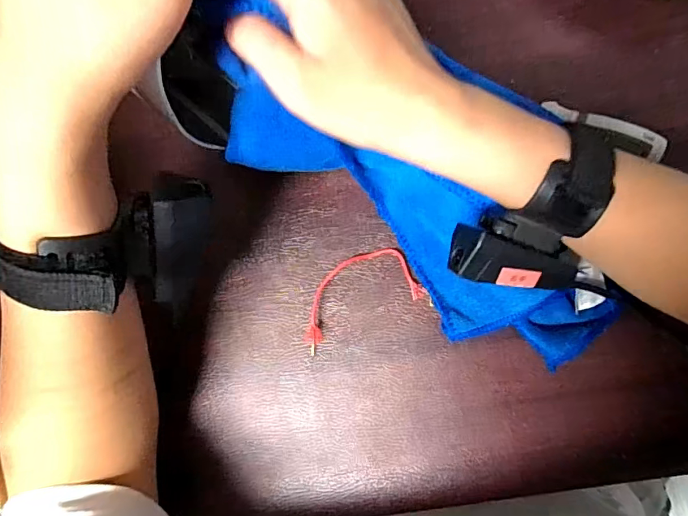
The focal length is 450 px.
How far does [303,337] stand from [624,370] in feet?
0.733

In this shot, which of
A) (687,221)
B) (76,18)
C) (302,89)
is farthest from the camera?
(687,221)

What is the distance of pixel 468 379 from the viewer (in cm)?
31.6

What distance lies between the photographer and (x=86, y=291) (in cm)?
21.0

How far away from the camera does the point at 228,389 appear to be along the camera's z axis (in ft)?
1.109

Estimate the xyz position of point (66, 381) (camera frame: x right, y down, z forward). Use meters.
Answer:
(-0.139, 0.063, 0.237)

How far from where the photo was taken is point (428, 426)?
314 mm

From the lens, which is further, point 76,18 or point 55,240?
point 55,240

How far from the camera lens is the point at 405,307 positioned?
32.8cm

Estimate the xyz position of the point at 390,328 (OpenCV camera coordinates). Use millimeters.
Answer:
(35, 52, 328)

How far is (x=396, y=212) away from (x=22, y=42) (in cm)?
22.9

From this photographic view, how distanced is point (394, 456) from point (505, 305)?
13.1 centimetres

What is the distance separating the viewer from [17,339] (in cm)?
22.8

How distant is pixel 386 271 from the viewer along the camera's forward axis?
33.3 centimetres

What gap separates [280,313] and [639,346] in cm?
25.1

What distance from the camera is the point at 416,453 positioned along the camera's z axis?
311 mm

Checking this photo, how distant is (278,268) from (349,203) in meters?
0.074

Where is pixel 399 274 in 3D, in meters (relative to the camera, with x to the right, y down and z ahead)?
(0.042, 0.012, 0.331)

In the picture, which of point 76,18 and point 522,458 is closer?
point 76,18

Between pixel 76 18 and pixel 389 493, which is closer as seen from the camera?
pixel 76 18

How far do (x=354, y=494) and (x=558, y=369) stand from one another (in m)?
0.167

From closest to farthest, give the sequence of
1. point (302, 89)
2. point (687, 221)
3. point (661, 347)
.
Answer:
point (302, 89) < point (687, 221) < point (661, 347)

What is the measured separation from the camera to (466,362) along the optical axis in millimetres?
318
